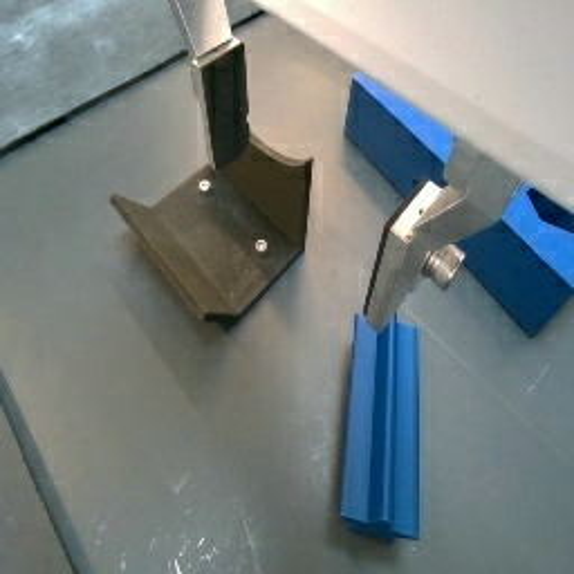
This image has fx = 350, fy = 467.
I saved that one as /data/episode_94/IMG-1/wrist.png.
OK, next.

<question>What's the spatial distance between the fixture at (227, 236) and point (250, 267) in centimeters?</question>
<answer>3.2 cm or so.</answer>
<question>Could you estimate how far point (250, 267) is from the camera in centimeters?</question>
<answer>28.5 cm or so.</answer>
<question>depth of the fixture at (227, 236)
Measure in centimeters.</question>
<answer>Roughly 29.9 cm.</answer>
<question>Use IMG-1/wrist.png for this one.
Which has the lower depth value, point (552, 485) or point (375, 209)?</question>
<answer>That would be point (552, 485).</answer>
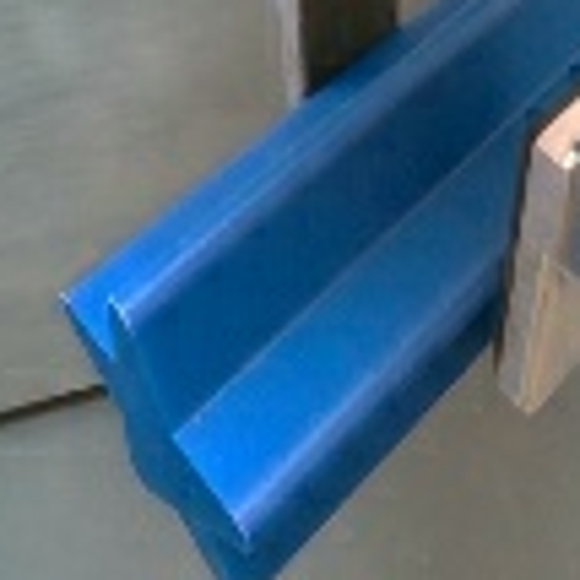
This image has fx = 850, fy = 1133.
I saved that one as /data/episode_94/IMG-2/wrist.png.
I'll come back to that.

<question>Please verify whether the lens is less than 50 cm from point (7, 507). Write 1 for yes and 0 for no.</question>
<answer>1</answer>
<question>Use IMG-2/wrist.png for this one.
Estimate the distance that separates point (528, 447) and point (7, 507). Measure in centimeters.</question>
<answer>Best guess: 20.4 cm.</answer>
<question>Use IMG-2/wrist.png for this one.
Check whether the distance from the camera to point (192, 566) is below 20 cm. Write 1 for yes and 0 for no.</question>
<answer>0</answer>
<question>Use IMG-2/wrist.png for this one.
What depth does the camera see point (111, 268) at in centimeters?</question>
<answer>Approximately 12.2 cm.</answer>
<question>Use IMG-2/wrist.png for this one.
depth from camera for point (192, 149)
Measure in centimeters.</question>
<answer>About 34.9 cm.</answer>
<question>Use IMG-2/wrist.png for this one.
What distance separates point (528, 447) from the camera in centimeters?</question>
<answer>Maybe 33.0 cm.</answer>
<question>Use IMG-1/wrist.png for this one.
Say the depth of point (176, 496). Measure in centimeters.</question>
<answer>I'd say 21.5 cm.</answer>
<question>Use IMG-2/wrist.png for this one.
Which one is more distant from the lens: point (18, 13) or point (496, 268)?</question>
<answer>Point (18, 13) is further away.</answer>
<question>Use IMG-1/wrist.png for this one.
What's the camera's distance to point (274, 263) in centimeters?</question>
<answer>Roughly 28.8 cm.</answer>
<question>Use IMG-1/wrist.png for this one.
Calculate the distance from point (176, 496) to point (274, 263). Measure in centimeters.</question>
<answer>roughly 14.6 cm</answer>
